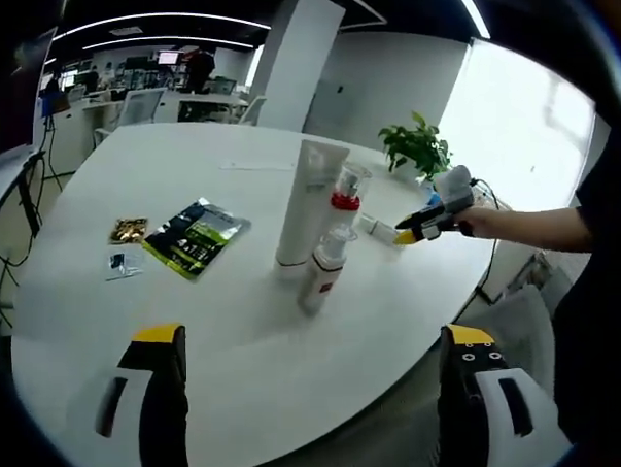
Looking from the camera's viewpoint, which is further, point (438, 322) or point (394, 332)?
point (438, 322)

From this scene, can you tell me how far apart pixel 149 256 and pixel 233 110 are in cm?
337.4

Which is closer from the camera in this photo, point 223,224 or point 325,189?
point 325,189

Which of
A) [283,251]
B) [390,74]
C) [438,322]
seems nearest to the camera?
[283,251]

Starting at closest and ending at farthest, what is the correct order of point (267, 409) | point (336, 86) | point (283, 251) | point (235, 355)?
point (267, 409), point (235, 355), point (283, 251), point (336, 86)

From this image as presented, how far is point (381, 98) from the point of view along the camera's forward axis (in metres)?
2.505

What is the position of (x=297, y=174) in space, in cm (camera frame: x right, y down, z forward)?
(-1.3, -5.7, 20.7)

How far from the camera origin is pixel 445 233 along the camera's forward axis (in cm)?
64.3

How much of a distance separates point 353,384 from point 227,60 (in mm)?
6494

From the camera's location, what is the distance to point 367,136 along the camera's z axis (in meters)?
2.837

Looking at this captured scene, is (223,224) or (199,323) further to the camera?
(223,224)

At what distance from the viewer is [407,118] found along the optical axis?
2296mm

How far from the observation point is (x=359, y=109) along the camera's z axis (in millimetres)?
2830

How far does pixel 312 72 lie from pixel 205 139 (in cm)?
267.7

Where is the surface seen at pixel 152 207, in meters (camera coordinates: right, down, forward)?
(-0.289, -0.046, 0.321)

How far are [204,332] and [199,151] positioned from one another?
1.873 feet

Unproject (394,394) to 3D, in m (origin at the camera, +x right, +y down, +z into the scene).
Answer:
(0.101, 0.196, 0.197)

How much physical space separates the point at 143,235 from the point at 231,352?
225 millimetres

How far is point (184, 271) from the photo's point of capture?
0.821 feet

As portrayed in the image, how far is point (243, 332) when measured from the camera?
0.216 meters

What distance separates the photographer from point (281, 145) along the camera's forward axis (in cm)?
84.2

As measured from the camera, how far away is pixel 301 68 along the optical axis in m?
2.376

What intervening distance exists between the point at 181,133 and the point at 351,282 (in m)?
0.814
